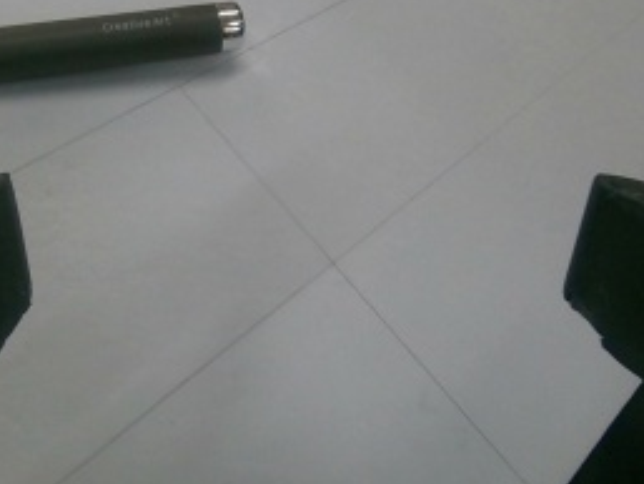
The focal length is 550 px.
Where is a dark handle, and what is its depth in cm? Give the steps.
Pixel: (11, 53)
Edge pixels: (86, 19), (92, 69)
Apparent size = √((92 − 86)² + (69 − 19)²) = 50 px
Physical size ≈ 1.8 cm
Depth = focal length × physical size / apparent size = 550 × 1.8 / 50 = 19.8 cm
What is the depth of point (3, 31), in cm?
19.3
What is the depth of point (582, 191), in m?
0.236
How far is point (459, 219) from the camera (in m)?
0.217
